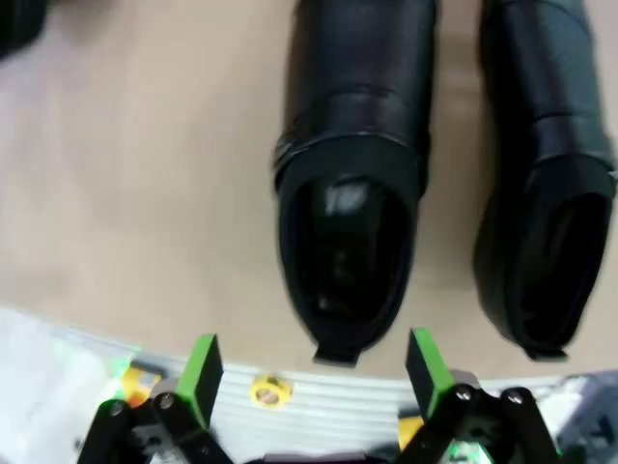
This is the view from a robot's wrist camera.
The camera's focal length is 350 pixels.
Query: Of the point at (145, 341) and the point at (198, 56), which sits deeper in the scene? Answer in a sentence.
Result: The point at (145, 341) is farther.
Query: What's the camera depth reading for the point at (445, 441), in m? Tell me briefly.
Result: 0.076 meters or so.
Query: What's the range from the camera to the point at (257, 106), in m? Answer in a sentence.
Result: I'd estimate 0.227 meters.
